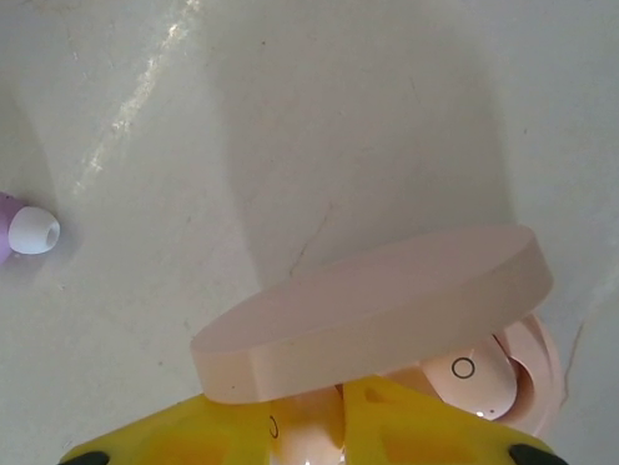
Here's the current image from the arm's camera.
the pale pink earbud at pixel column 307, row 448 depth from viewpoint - 85mm
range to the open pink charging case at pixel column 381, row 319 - 62mm
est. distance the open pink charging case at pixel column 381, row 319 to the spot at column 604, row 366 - 75mm
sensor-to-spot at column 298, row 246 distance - 118mm
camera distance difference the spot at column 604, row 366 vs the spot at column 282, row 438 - 24mm
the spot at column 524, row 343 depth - 94mm
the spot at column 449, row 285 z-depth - 61mm
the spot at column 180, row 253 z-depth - 124mm
